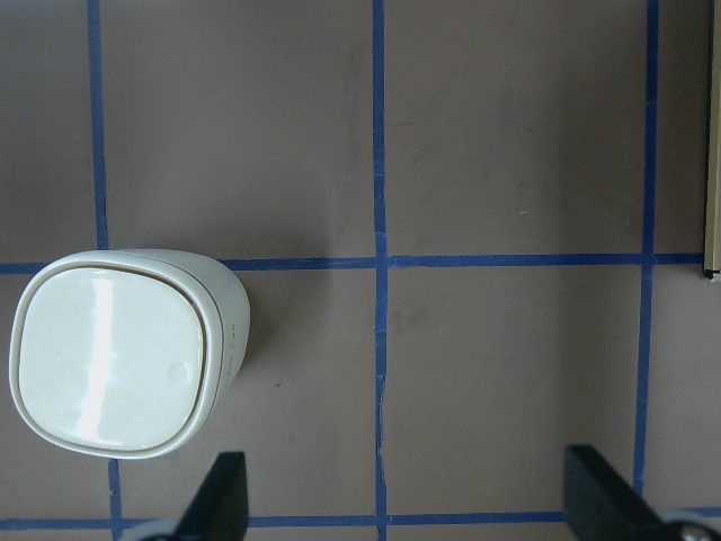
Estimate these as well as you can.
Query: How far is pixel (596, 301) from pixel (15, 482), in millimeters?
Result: approximately 555 millimeters
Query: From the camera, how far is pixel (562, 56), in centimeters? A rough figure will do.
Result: approximately 44 centimeters
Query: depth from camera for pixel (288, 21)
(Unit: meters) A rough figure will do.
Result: approximately 0.44 meters
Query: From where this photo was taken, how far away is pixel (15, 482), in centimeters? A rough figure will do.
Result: approximately 48 centimeters
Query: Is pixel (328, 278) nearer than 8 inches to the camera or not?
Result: nope
